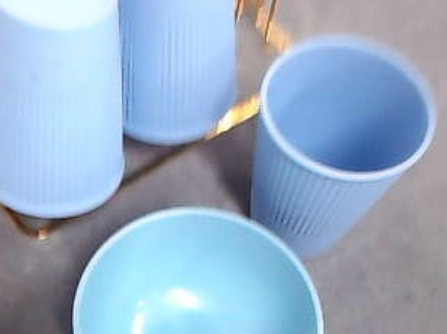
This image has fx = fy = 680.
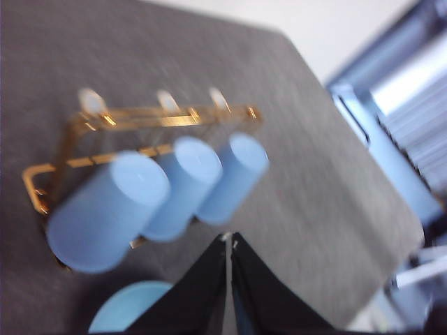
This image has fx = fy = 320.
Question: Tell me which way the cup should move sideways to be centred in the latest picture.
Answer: Right.

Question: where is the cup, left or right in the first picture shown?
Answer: Right.

